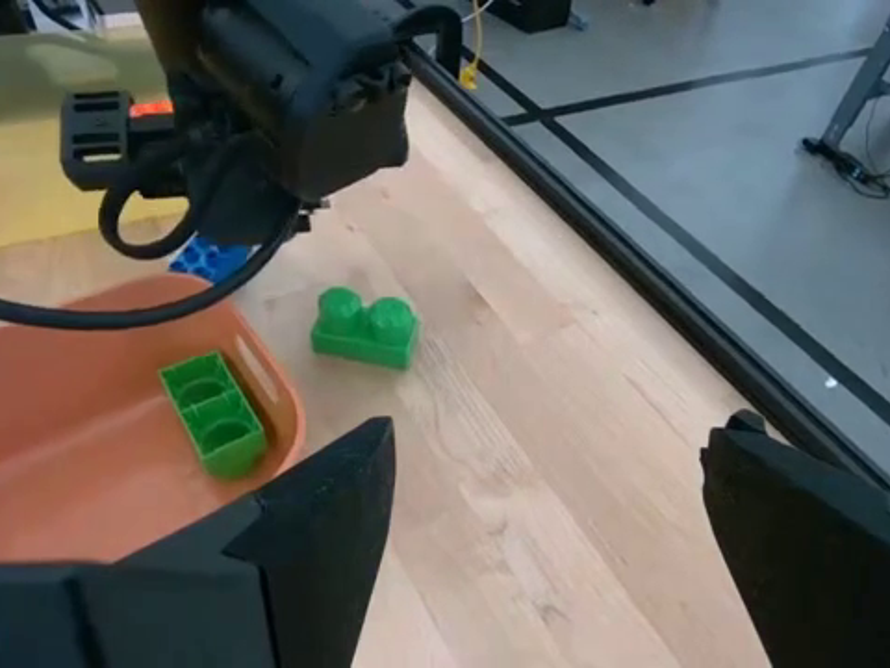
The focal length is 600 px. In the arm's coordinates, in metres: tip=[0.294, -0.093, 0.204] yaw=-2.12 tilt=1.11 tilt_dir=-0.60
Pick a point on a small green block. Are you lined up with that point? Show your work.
Small green block: at (362, 329)
Going straight down, the gripper lands: below the picture
Gap right in the picture ≈ -0.070 m
Gap up in the picture ≈ 0.201 m
Picture right, in the arm's axes = (cos(yaw), sin(yaw)) = (cos(-2.12), sin(-2.12)) = (-0.522, -0.853)
Picture up, in the arm's axes = (-sin(yaw), cos(yaw)) = (0.853, -0.522)
Move = gap right × picture right + gap up × picture up = -0.070 × (-0.522, -0.853) + 0.201 × (0.853, -0.522) = (0.208, -0.045) m
Target = tip + move = (0.294, -0.093) + (0.208, -0.045) = (0.502, -0.138) m
Distance to move = √(0.208² + (-0.045)²) = 0.213 m
Lined up (within 0.02 m)? 0.213 ≥ 0.02, so no
